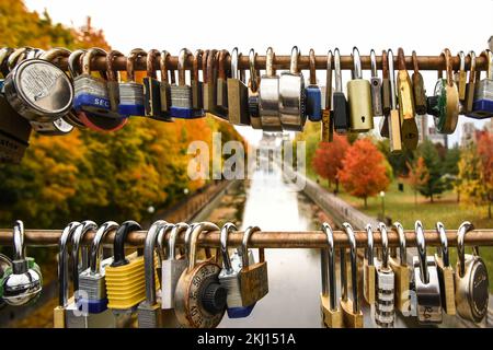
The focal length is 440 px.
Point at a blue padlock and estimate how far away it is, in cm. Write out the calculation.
Pixel: (313, 93)
Edges: (311, 49), (314, 120)
Size in pixels = √((314 - 311)² + (120 - 49)²) = 71 px
Actual size ≈ 6.0 cm
Depth = focal length · actual size / size in pixels = 440 · 6.0 / 71 = 37.2 cm
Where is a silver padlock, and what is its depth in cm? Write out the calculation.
Pixel: (150, 301)
Edges: (148, 327), (156, 221)
Size in pixels = √((156 - 148)² + (327 - 221)²) = 106 px
Actual size ≈ 8.2 cm
Depth = focal length · actual size / size in pixels = 440 · 8.2 / 106 = 34.0 cm
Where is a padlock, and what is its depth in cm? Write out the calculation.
Pixel: (199, 288)
Edges: (199, 327), (201, 222)
Size in pixels = √((201 - 199)² + (327 - 222)²) = 105 px
Actual size ≈ 8.0 cm
Depth = focal length · actual size / size in pixels = 440 · 8.0 / 105 = 33.5 cm
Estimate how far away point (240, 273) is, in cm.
35.1
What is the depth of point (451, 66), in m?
0.38
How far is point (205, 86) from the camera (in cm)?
37.7
